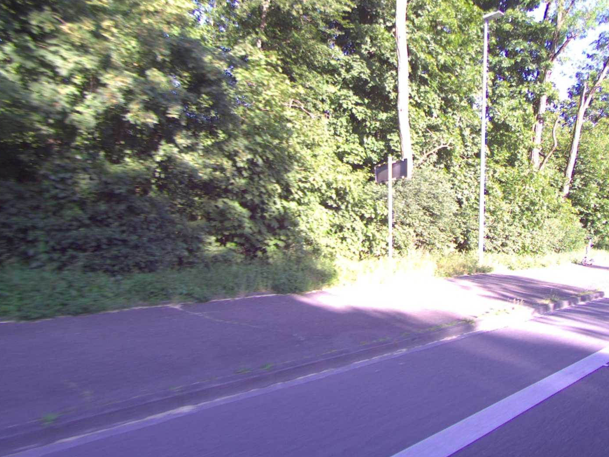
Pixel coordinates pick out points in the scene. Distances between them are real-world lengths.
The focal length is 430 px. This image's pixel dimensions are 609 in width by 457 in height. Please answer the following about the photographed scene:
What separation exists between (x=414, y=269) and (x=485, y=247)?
16.5 ft

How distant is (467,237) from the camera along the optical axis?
53.1 ft

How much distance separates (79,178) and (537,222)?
17.2 m

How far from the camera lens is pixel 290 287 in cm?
891

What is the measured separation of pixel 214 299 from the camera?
7.72m

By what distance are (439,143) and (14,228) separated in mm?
12660

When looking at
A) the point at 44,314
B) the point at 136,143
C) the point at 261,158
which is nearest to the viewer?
the point at 44,314

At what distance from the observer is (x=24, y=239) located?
24.6ft

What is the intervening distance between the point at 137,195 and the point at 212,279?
2.13 m

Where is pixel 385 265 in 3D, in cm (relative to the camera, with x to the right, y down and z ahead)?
(213, 94, 1140)

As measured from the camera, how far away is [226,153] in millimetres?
9473

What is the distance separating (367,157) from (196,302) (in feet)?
38.6

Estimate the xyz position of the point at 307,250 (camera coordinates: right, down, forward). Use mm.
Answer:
(65, 525, 10759)

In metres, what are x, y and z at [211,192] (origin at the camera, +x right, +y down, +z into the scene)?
(-2.59, -0.96, 12.19)

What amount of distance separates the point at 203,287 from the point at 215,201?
245 cm

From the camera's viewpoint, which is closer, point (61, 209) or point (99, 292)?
point (99, 292)

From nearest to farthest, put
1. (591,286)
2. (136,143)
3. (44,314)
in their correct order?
(44,314), (136,143), (591,286)

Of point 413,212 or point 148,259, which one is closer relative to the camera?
point 148,259

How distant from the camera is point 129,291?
7200mm

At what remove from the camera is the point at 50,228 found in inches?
290

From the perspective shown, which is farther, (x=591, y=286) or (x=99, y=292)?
(x=591, y=286)

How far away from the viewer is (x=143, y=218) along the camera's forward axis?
8045mm

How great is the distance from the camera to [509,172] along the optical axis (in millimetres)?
19283
